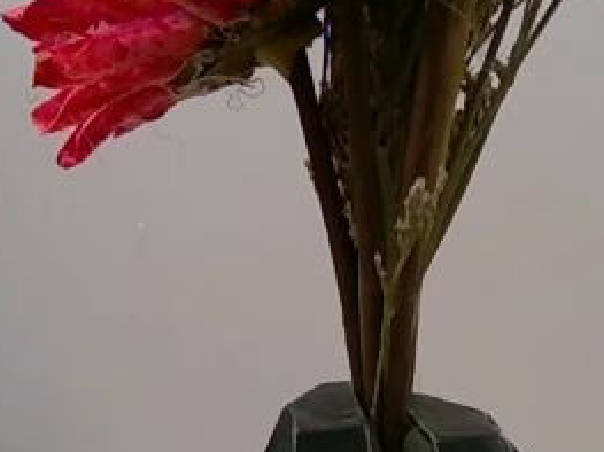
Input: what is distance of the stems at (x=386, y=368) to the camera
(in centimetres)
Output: About 9 centimetres.
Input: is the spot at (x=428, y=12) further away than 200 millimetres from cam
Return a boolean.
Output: False
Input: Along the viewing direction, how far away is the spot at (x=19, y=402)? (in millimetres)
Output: About 853 millimetres.
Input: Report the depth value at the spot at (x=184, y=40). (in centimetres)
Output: About 10 centimetres.
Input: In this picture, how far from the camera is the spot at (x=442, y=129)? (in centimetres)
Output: About 9 centimetres.
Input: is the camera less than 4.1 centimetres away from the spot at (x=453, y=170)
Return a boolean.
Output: False
